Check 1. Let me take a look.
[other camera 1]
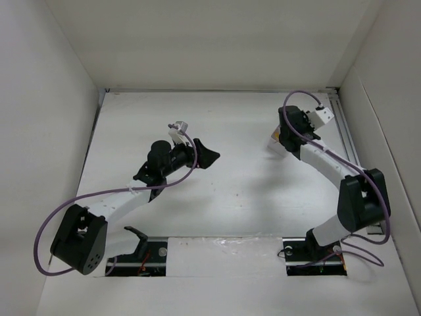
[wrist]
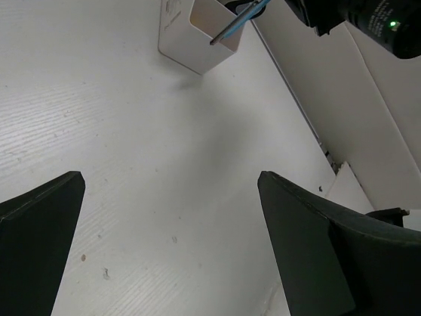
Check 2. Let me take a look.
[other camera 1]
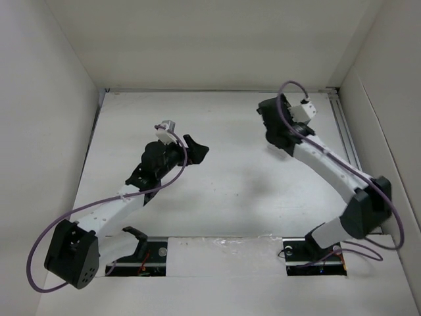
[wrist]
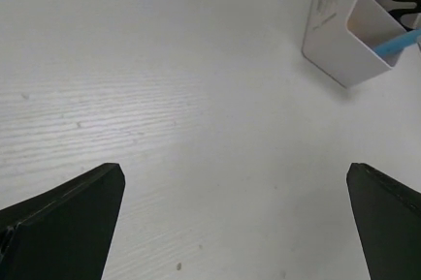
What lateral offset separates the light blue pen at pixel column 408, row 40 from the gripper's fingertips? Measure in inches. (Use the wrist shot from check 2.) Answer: 8 right
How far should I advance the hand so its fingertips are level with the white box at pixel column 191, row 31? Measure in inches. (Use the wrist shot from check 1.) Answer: 11
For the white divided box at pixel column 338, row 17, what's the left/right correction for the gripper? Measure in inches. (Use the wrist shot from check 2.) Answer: 4 right
